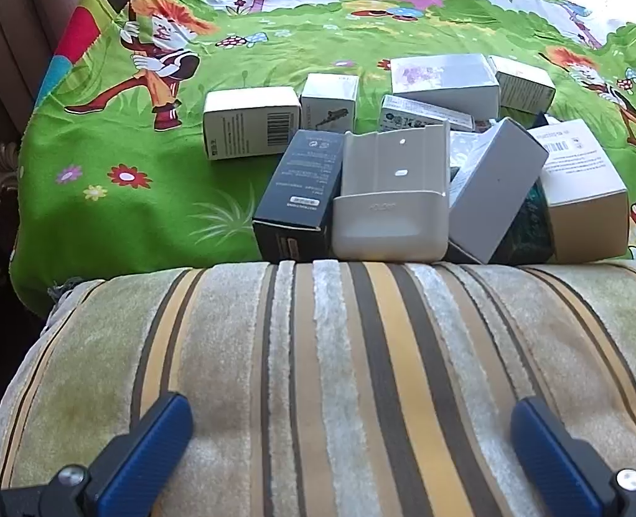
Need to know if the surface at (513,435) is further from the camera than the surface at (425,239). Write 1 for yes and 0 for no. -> 0
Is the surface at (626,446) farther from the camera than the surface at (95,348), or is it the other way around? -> The surface at (95,348), I'd say.
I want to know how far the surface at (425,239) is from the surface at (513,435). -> It comes to 4.5 inches.
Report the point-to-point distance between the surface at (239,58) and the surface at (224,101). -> Close to 6.7 inches.
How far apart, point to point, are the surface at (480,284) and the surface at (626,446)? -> Just about 3.7 inches.
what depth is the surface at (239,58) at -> 15.0 inches, roughly.
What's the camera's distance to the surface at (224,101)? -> That's 10.0 inches.
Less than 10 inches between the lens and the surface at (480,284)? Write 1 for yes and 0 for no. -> 1
